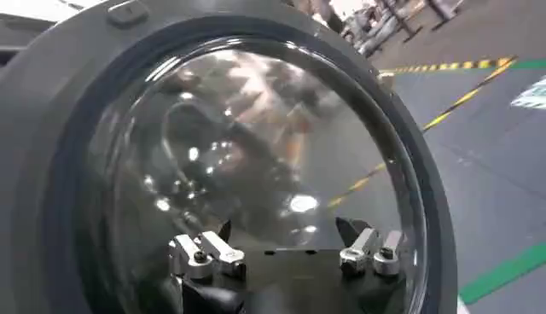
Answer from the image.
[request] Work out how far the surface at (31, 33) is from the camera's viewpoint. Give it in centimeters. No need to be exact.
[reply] 45 cm.
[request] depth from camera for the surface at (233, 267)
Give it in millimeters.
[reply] 142 mm.
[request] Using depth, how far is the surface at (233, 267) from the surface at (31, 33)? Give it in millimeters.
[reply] 540 mm.
